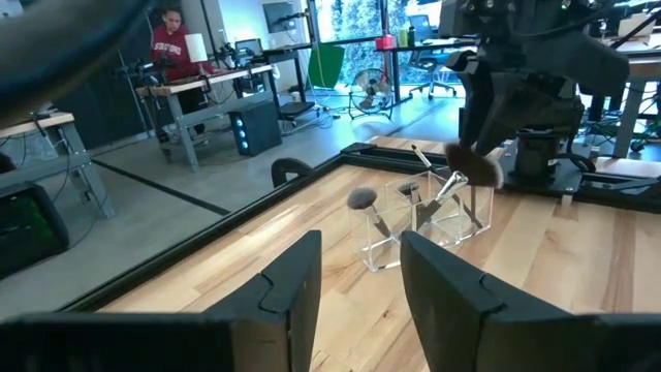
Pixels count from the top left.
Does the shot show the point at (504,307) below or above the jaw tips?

Below.

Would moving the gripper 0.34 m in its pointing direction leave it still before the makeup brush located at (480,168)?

No.

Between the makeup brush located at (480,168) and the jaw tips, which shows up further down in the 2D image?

The jaw tips.

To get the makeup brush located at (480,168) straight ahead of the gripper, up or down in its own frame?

Down.

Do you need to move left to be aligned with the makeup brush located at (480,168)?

No.

